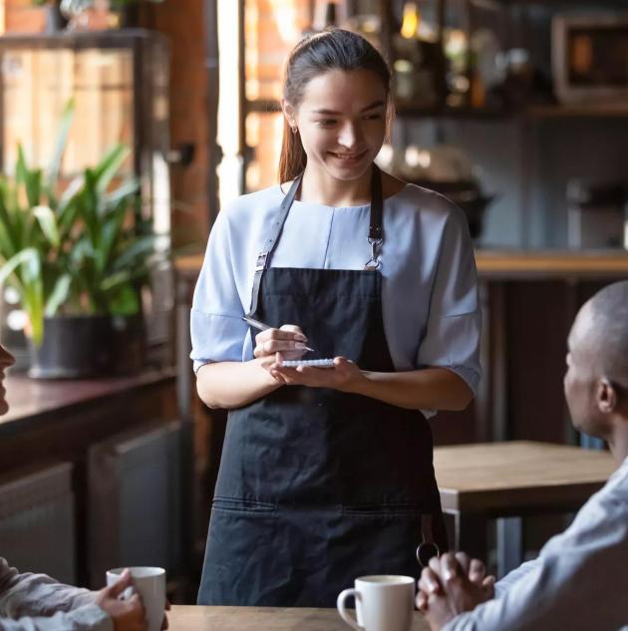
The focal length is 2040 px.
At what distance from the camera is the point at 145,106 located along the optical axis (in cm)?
675

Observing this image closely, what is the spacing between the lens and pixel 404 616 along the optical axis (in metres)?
2.23

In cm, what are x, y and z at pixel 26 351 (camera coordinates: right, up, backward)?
(-93, -12, -659)

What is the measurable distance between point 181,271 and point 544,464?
2655mm

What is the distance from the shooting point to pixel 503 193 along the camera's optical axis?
35.5 feet

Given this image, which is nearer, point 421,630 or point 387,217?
point 421,630

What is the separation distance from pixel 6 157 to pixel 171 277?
694 millimetres

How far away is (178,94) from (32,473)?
10.2ft

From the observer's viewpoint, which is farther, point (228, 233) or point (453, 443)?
point (453, 443)

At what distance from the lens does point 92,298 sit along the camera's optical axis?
20.9 feet

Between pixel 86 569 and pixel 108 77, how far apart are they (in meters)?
1.67

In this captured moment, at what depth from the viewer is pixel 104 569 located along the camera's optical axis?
234 inches

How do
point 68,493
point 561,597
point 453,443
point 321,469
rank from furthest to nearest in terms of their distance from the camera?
point 453,443 > point 68,493 > point 321,469 > point 561,597

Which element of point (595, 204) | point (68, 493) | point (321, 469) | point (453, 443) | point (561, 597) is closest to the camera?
point (561, 597)

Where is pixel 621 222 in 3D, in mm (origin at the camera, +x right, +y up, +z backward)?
(1496, 451, -9918)

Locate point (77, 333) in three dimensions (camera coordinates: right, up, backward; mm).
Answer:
(-734, -56, -6320)

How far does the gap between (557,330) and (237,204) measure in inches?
162

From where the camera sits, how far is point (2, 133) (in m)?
6.77

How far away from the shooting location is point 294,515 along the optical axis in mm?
2971

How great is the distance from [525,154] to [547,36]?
0.67 metres

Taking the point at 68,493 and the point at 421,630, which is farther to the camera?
the point at 68,493

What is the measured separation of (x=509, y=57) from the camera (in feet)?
32.3

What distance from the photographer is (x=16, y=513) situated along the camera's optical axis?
16.6 ft
